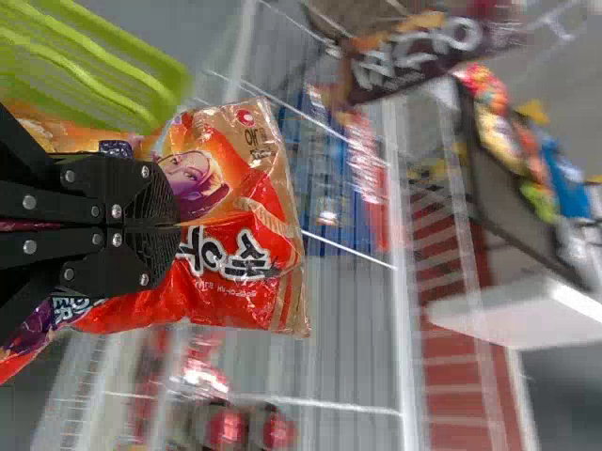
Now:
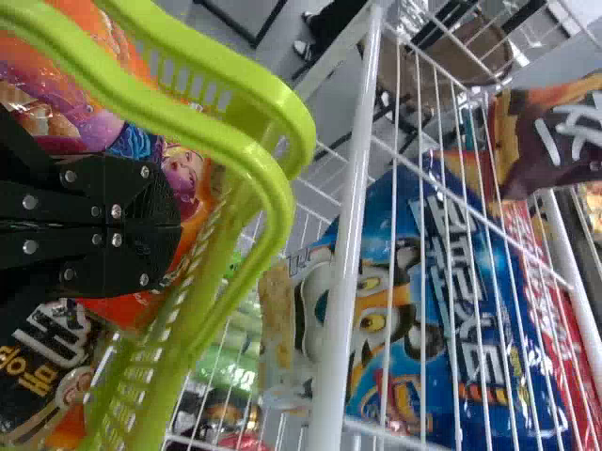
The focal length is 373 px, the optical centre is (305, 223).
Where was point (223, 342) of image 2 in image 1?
hidden
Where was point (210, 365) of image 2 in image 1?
hidden
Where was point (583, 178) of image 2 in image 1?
[380, 95]
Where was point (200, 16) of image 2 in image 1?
out of view
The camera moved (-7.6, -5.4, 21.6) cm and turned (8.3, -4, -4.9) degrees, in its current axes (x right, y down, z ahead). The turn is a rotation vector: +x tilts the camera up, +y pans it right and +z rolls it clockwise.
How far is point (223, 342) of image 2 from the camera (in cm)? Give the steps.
In image 1: hidden, so can't triangulate
Depth by eye ≈ 63.4 cm
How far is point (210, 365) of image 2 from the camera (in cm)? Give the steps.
In image 1: hidden, so can't triangulate
Depth by eye ≈ 61.3 cm
